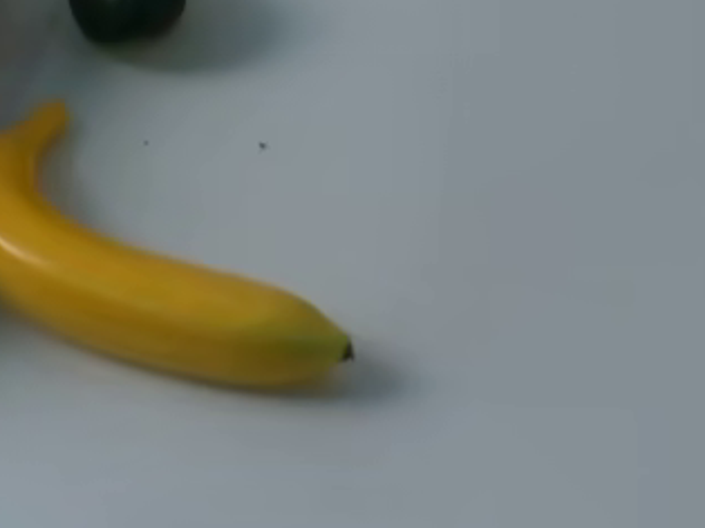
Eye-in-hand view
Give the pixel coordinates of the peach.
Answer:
not in this picture
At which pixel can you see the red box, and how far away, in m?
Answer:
no red box visible
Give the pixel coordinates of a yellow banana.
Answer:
(124, 276)
